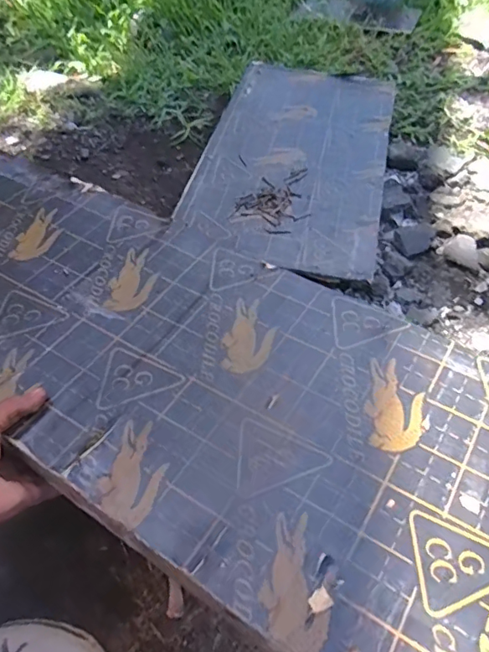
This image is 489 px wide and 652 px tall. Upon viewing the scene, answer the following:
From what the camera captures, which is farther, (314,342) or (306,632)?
(314,342)

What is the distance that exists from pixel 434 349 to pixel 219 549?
319mm

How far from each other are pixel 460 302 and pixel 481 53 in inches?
40.07

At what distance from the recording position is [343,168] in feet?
3.350

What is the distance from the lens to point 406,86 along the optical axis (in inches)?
53.15

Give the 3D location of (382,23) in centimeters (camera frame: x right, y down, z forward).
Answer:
(42.7, -93.9, 155.8)

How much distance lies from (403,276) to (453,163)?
35.6cm

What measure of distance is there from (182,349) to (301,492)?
0.211m

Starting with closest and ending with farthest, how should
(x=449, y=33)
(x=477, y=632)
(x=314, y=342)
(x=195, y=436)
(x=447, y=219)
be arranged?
(x=477, y=632) → (x=195, y=436) → (x=314, y=342) → (x=447, y=219) → (x=449, y=33)

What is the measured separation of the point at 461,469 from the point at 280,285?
0.297m

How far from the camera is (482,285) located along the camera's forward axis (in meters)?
0.899

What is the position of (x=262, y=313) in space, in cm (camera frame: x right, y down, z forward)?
(2.2, -1.5, 61.0)

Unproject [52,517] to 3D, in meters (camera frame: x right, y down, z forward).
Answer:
(-0.239, 0.238, 0.625)

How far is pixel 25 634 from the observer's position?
1.757 ft

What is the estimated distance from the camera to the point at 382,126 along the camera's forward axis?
3.770 feet

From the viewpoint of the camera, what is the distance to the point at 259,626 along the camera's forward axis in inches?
15.23

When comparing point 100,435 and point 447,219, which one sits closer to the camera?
point 100,435

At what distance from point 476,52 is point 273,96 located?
0.719 m

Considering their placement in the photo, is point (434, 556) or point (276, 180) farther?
point (276, 180)

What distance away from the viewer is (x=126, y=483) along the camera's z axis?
0.469 metres

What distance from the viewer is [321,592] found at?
40.0 cm

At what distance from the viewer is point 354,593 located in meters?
0.399

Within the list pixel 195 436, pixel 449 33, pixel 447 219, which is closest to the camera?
pixel 195 436
